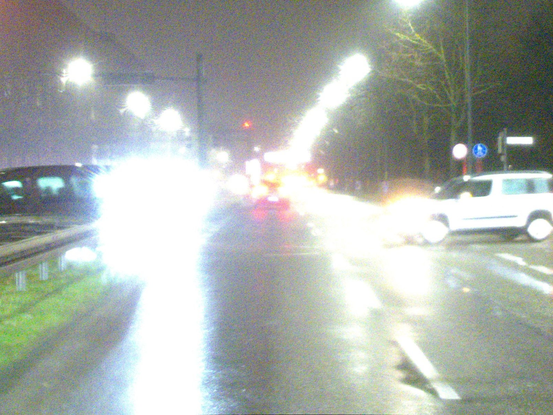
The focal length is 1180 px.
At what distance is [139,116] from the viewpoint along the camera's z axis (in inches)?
1658

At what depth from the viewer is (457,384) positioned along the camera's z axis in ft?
30.5

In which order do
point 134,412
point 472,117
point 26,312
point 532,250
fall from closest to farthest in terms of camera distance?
point 134,412 → point 26,312 → point 532,250 → point 472,117

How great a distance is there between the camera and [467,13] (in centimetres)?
5601

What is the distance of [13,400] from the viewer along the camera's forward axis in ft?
27.9

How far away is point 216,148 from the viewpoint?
42.2m

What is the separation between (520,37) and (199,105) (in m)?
19.7

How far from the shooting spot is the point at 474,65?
187 ft

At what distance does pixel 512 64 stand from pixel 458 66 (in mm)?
4487

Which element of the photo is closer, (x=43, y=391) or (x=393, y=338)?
(x=43, y=391)

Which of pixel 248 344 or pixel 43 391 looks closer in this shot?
pixel 43 391

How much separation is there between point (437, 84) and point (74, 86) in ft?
62.8

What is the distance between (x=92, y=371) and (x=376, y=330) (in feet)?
12.1

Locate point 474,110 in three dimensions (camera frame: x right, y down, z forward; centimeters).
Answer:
(959, -466, 5723)

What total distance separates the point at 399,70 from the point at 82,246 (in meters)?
42.9

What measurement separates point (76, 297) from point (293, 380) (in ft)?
15.8

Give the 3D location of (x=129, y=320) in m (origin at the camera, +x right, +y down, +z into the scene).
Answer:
(-1.63, 1.24, 13.14)

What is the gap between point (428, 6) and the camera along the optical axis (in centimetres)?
5604

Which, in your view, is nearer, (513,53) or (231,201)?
(231,201)

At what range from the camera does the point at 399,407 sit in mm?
8237

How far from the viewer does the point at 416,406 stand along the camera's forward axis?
817 cm

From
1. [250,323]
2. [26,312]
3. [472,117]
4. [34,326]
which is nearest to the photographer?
[34,326]

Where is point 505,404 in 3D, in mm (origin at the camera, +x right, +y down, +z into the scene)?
(1628, 1391, 8408)
